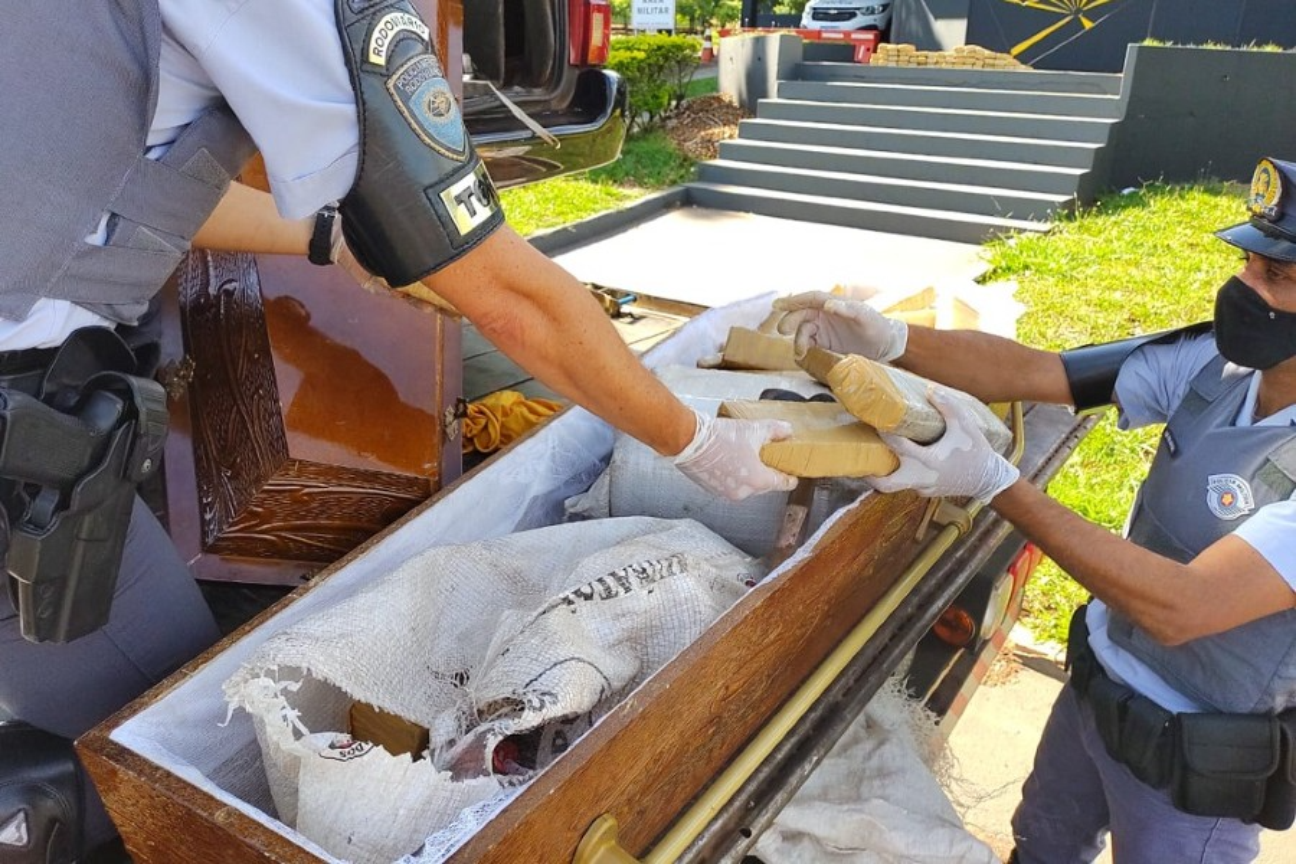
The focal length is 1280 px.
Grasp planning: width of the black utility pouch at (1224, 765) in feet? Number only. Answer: 0.5
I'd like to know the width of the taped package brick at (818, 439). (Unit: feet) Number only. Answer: 0.3
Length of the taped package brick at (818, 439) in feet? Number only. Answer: 0.8
